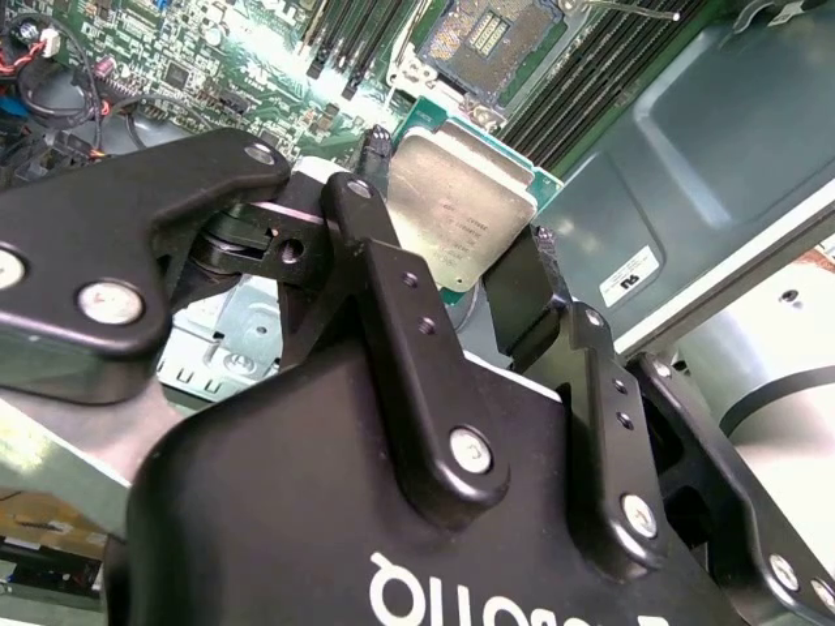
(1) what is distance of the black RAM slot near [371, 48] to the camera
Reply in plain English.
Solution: Looks like 10.7 in.
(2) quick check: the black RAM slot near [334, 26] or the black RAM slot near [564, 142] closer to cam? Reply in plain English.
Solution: The black RAM slot near [334, 26] is in front.
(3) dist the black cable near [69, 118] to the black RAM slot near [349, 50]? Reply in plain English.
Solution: About 6.5 in.
